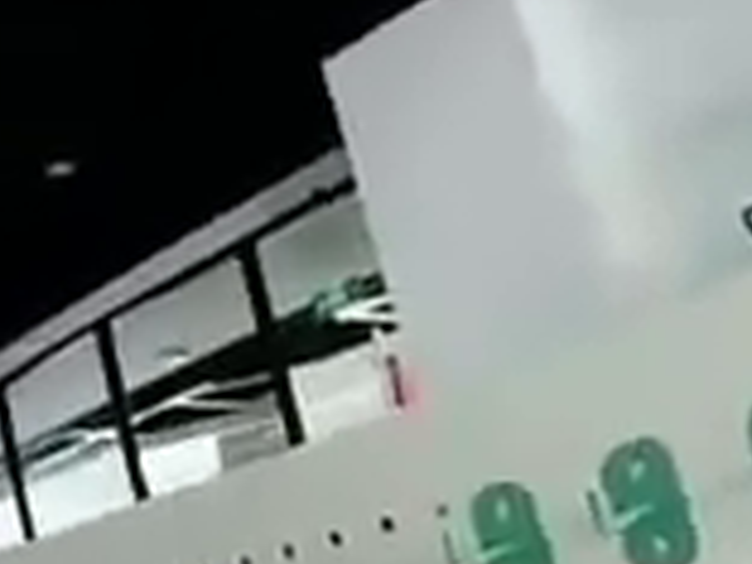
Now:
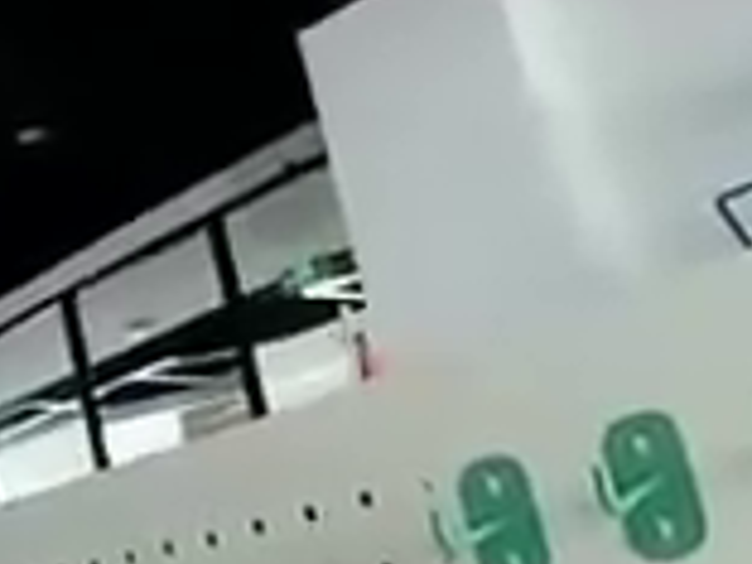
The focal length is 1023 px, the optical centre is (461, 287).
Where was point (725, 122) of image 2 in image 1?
[748, 136]
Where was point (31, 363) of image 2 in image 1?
[67, 392]
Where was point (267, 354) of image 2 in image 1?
[302, 377]
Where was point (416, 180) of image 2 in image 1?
[445, 202]
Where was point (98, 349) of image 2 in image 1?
[134, 376]
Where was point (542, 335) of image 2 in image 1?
[543, 369]
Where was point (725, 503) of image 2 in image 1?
[715, 522]
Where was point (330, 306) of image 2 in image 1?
[362, 328]
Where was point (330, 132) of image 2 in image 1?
[357, 157]
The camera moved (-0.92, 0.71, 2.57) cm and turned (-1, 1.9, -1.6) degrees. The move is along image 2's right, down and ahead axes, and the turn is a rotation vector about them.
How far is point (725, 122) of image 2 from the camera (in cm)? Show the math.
Match in image 1: (748, 136)
Lens distortion: too large to triangulate
Estimated depth ≈ 281.4 cm
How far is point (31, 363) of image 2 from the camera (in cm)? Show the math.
Match in image 1: (67, 392)
Lens distortion: too large to triangulate
Estimated depth ≈ 485.2 cm
